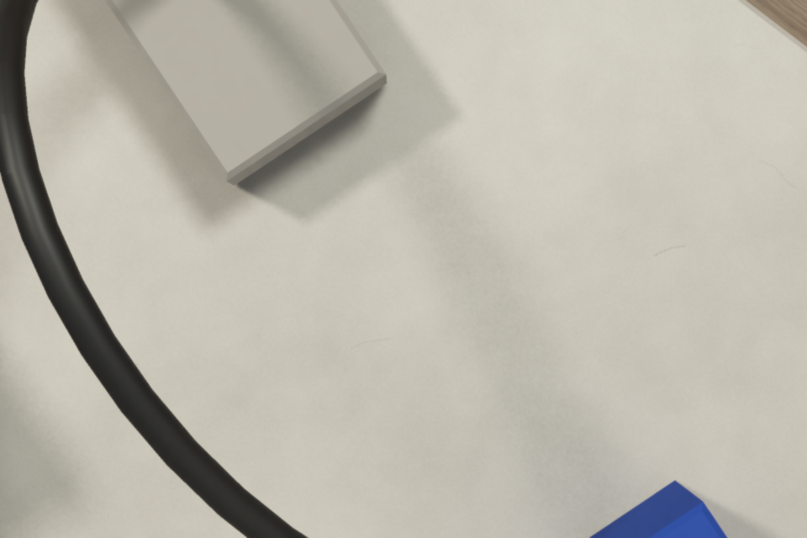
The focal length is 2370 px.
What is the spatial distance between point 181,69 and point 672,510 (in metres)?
0.211

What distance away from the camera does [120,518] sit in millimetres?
802

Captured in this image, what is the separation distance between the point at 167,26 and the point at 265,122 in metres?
0.044

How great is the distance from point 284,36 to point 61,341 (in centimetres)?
13.2

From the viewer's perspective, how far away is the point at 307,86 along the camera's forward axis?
76.3 centimetres

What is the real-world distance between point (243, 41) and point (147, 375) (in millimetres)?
122

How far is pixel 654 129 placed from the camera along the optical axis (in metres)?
0.803

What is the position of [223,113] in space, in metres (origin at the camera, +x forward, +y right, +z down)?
(0.763, -0.058, -0.050)

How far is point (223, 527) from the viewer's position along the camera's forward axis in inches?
31.59

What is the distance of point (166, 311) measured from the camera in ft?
2.633

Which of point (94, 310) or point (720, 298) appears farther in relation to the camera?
point (720, 298)

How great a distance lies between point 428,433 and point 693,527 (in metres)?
0.115

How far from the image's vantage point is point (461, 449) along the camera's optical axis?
0.802 meters

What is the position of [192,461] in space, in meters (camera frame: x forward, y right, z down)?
(0.603, -0.054, 0.049)

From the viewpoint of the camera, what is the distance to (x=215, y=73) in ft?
2.503

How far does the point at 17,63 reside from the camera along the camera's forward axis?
1.978 ft

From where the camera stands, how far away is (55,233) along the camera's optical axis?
589 mm

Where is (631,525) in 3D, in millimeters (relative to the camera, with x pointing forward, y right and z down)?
(767, 74, 83)

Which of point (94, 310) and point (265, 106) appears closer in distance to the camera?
point (94, 310)

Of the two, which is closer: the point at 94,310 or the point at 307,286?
the point at 94,310

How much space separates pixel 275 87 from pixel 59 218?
95 millimetres
